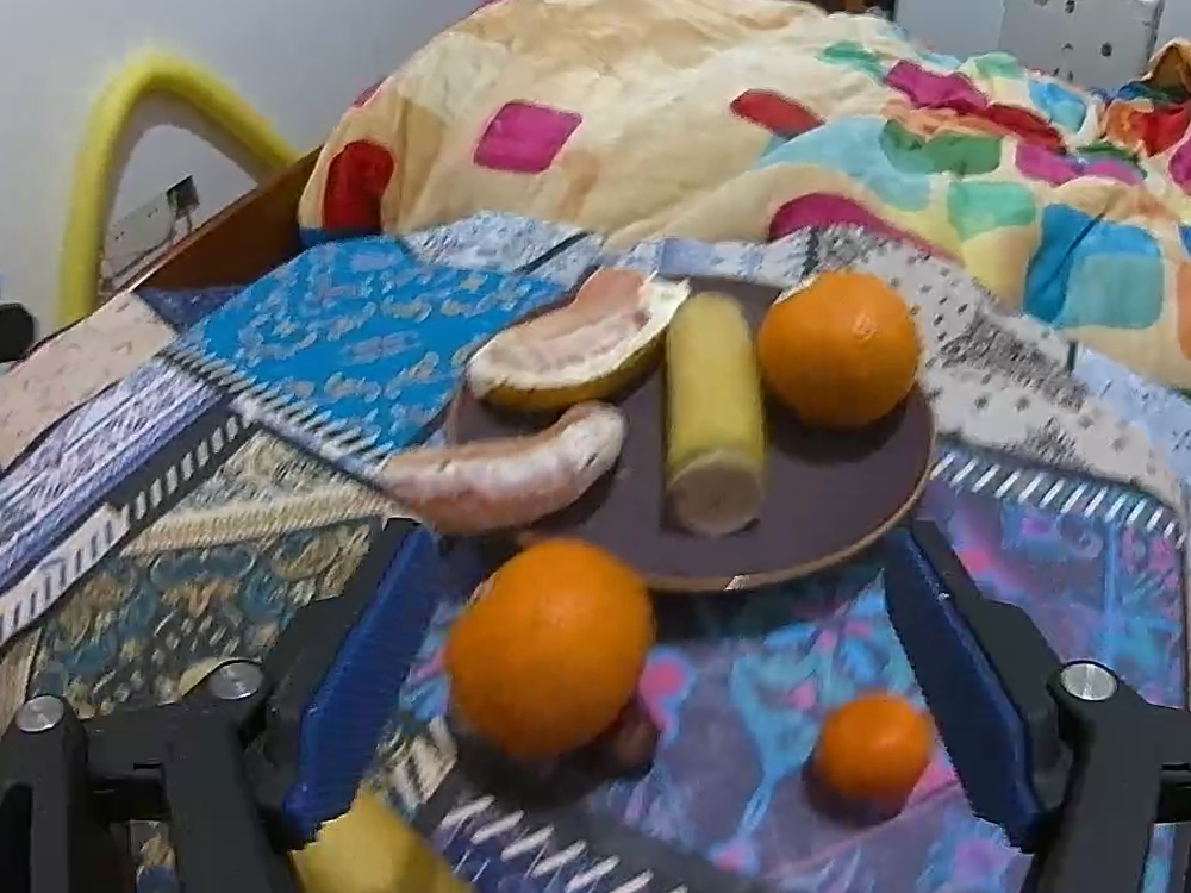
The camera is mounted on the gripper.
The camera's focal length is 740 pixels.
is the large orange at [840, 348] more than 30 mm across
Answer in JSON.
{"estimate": true}
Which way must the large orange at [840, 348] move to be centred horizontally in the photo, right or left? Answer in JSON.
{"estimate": "left"}
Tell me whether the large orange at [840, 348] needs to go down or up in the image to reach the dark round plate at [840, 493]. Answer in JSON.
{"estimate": "down"}
